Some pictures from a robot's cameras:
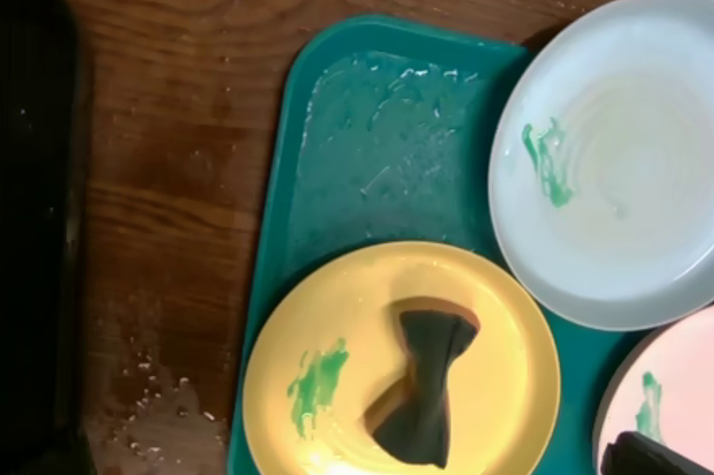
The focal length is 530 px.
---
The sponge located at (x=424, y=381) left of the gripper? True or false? False.
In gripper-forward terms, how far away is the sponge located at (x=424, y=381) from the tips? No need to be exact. About 17 cm.
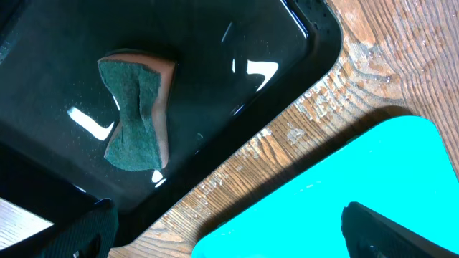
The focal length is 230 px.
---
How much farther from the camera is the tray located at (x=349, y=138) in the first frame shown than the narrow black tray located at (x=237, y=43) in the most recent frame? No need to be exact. 11 cm.
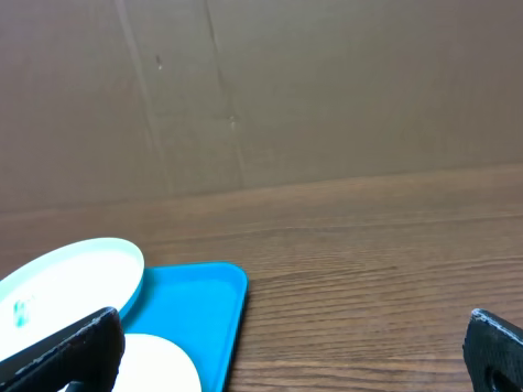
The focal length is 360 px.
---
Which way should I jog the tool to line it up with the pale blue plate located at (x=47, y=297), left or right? Left.
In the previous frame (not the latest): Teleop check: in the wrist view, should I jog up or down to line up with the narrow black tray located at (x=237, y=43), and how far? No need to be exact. 5 cm up.
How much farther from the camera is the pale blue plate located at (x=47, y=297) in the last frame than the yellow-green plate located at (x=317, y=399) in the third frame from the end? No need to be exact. 10 cm.
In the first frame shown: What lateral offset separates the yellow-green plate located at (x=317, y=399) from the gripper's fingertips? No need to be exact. 2 cm to the left.
